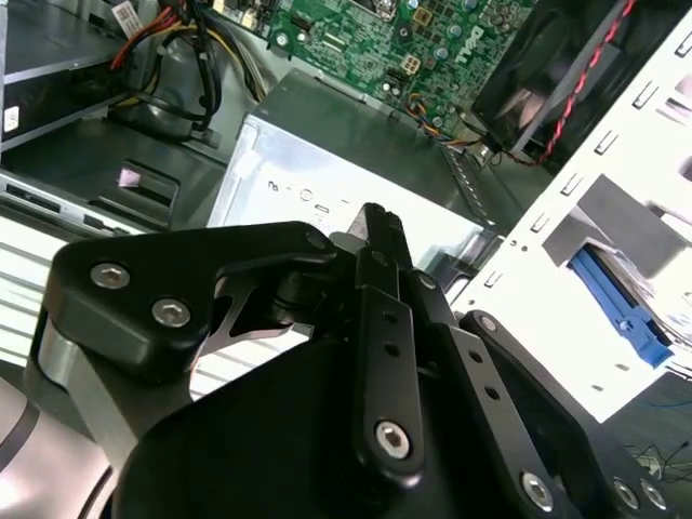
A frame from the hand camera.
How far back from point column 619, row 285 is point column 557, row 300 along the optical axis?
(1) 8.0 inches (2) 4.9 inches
2
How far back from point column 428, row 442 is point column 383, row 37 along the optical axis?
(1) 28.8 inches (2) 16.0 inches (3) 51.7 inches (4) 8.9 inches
4
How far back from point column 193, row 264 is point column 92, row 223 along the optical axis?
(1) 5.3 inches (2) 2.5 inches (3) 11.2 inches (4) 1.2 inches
1
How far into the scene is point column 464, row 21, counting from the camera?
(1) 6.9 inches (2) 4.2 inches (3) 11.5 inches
3
